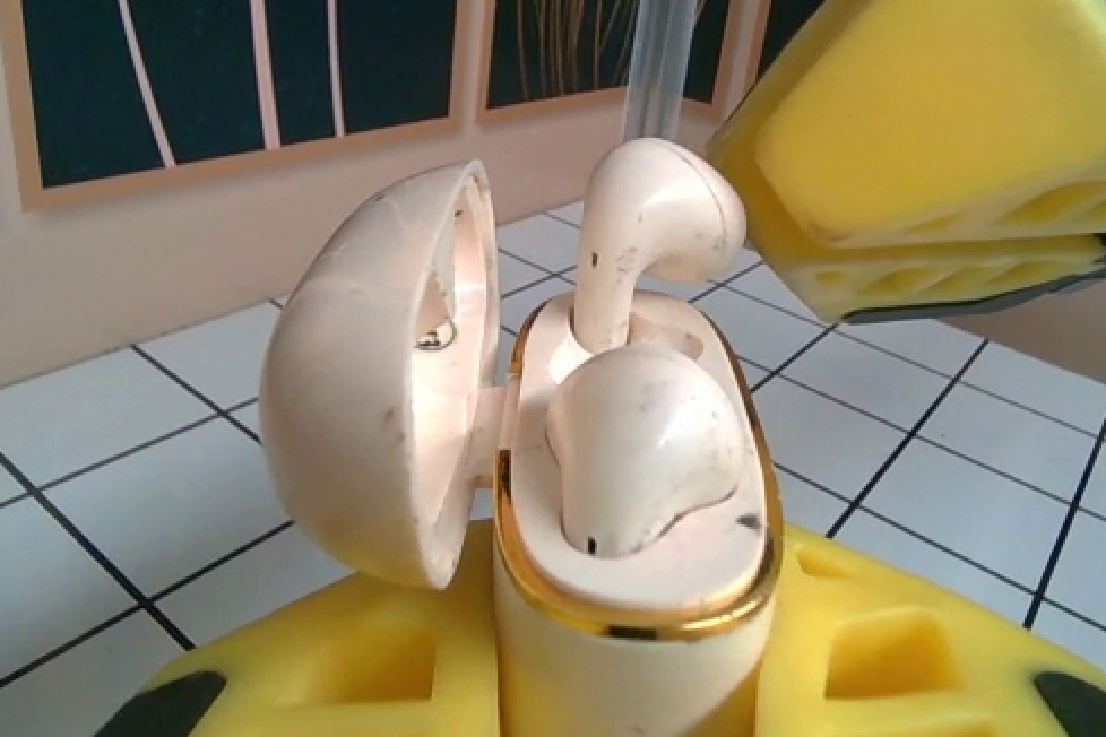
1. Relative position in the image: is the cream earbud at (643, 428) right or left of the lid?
right
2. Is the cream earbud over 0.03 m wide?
No
